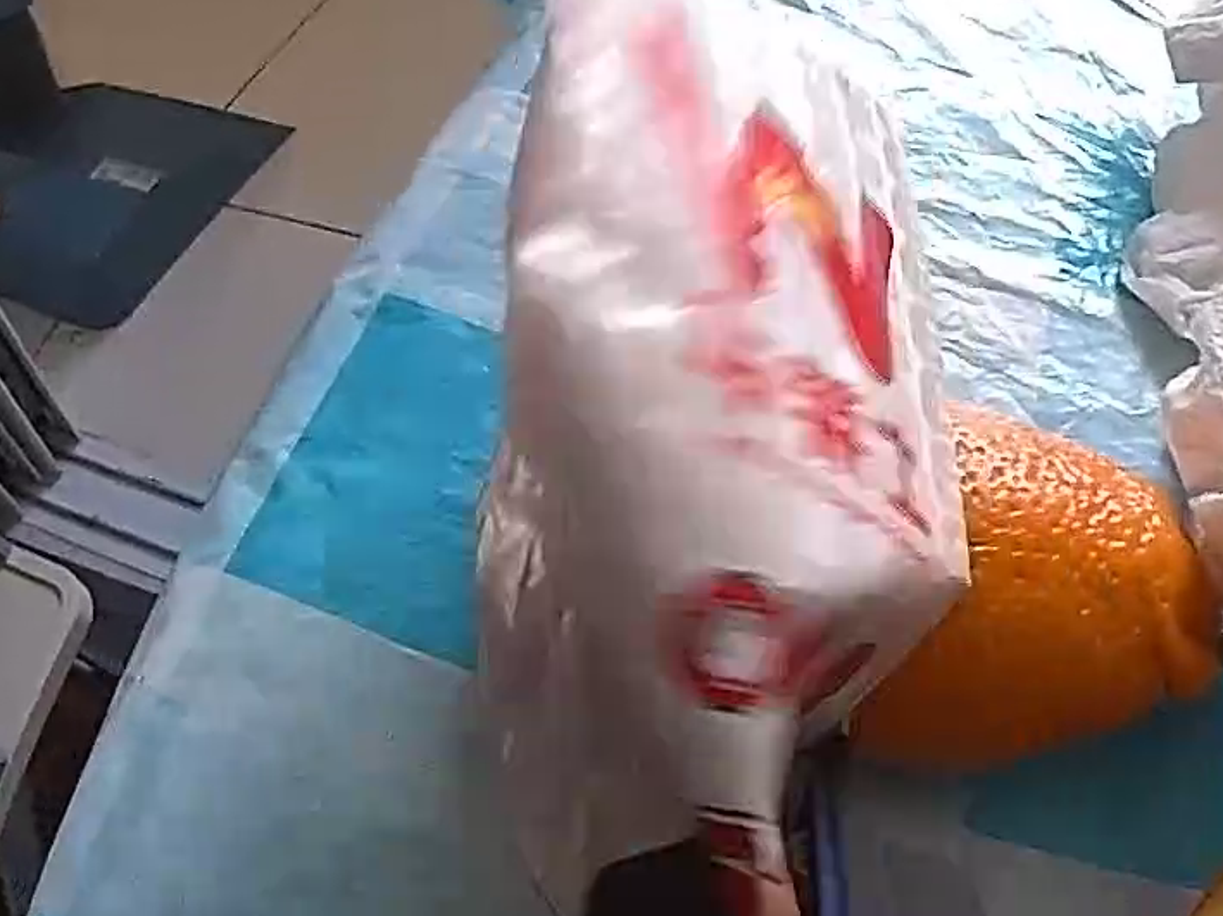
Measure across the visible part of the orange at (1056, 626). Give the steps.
Physical span ≈ 4.2 cm
Edge pixels: (1016, 758), (1108, 458)
Span in pixels = √((1108 − 1016)² + (758 − 458)²) = 314 px
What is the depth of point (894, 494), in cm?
9.5
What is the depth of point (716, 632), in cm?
8.6
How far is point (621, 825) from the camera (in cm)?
10.1
